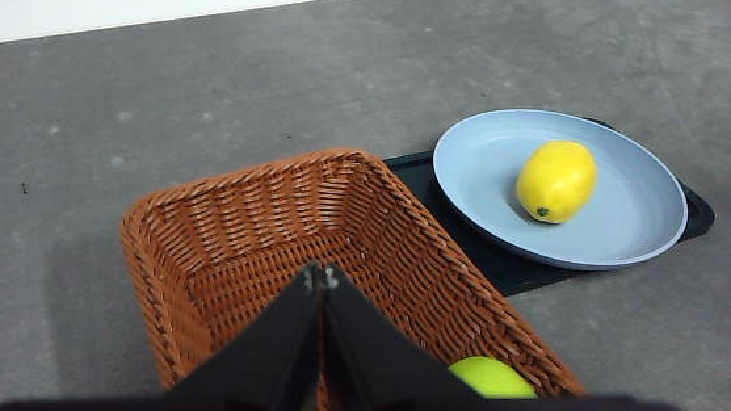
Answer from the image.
Q1. If the robot picked up the wicker basket at (x=215, y=246), which horizontal direction would it need to carry it to reach the black tray at (x=511, y=272)?
A1. Right

Q2. in this photo, which way does the wicker basket at (x=215, y=246) have to slide to end up at the plate at (x=633, y=219): right or left?
A2. Right

Q3. The lemon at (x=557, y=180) is fixed in place; which horizontal direction should the wicker basket at (x=215, y=246) be shifted to reach it?
A3. Right

Q4. Quick one: the lemon wider than 3.1 centimeters? Return a boolean.
A4. True

Q5. Looking from the black tray at (x=511, y=272) in the image, is the lemon up or down?
A5. Up

Q6. Which way in the image, up or down, should the robot move the wicker basket at (x=215, y=246) to put it at the lemon?
A6. Up

